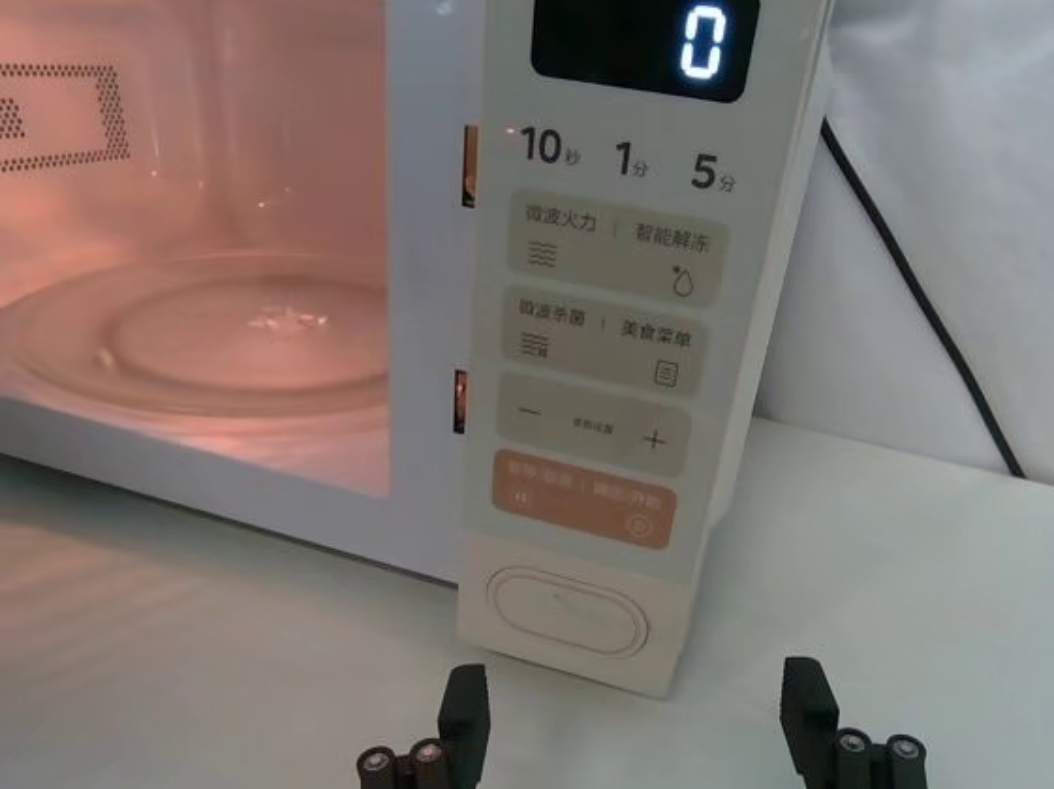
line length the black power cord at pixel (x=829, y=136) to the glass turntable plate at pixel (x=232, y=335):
36.3 cm
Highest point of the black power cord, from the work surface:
18.8 cm
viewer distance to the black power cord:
44.2 cm
